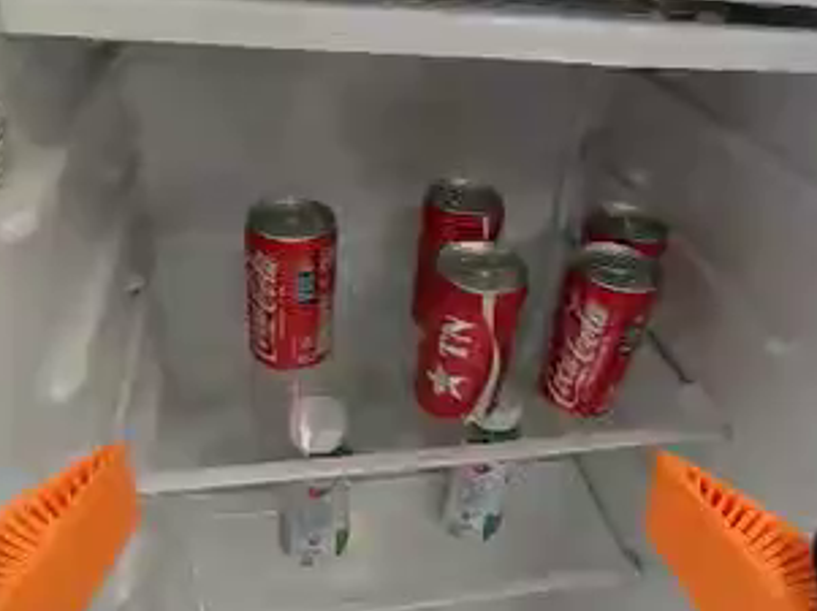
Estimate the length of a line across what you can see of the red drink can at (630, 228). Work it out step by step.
Actual size ≈ 5.6 cm
Opposite edges: (584, 218), (668, 237)
Size in the image = √((668 − 584)² + (237 − 218)²) = 86 px
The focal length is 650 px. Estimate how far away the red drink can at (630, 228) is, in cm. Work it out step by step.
Depth = focal length × actual size ÷ size in the image = 650 × 5.6 ÷ 86 = 42.3 cm
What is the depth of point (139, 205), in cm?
48.7
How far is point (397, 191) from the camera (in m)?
0.569
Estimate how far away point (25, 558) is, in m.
0.130
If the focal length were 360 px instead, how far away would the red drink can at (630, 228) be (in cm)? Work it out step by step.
Depth = focal length × actual size ÷ size in the image = 360 × 5.6 ÷ 86 = 23.4 cm
